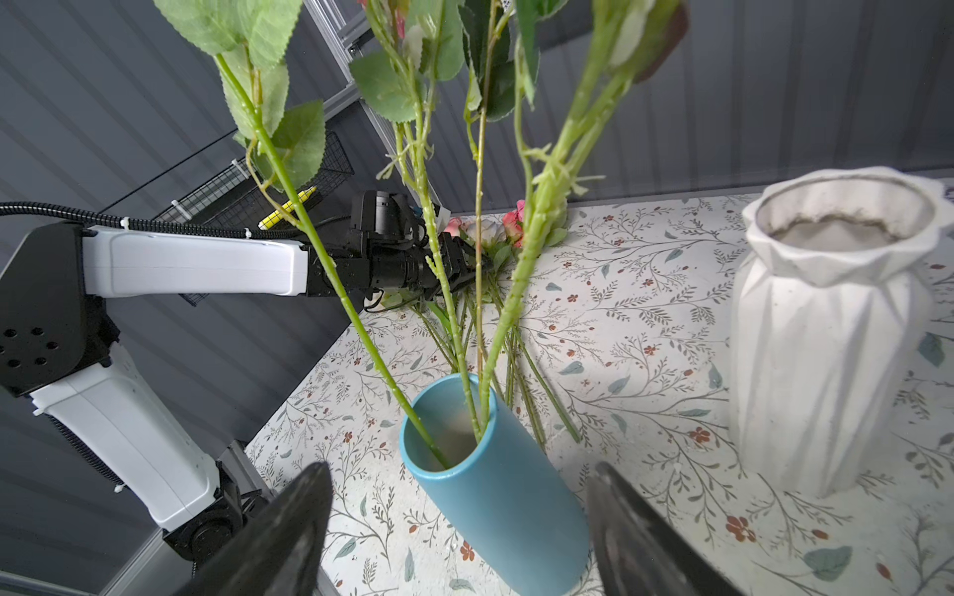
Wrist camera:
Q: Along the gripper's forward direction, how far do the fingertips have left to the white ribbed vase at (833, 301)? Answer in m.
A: 0.081 m.
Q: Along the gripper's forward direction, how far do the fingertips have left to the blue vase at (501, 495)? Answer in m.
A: 0.070 m.
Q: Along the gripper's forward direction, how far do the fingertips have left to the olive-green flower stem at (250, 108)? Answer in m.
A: 0.124 m.
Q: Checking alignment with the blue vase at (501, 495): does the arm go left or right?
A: Right.
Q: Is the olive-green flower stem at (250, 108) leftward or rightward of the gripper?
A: Left.
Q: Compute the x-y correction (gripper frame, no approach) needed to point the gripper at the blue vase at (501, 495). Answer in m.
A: 0.028 m to the right, 0.113 m down.
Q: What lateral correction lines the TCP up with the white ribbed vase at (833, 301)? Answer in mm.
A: 186 mm to the right.
